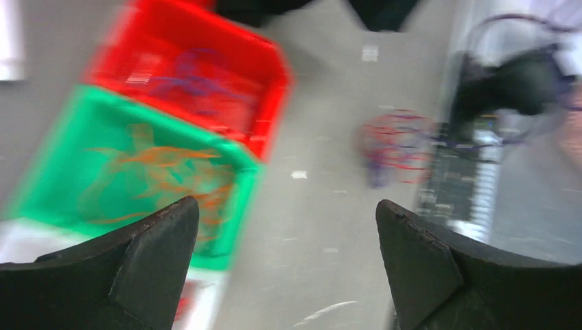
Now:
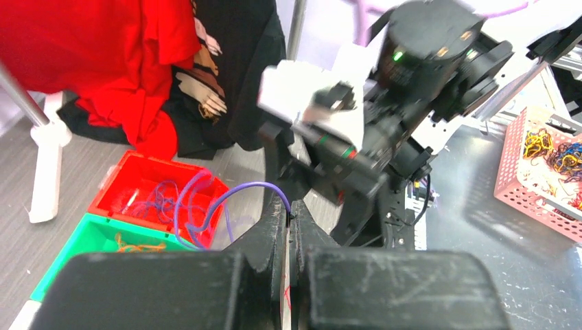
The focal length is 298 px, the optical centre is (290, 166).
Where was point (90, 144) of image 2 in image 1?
out of view
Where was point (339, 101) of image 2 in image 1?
moved
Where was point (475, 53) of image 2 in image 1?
out of view
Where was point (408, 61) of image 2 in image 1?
moved
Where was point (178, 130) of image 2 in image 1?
out of view
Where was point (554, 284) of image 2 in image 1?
out of view
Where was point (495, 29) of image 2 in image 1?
out of view
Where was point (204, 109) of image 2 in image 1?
out of view
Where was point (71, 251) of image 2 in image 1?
[72, 146]
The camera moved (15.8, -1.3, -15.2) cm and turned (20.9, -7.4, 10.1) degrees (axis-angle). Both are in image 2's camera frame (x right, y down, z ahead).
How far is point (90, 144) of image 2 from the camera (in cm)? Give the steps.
In image 1: out of view, so can't triangulate
Depth ≈ 57.9 cm
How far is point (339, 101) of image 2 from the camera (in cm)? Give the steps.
In image 1: it moved, so can't triangulate
Depth ≈ 17.0 cm
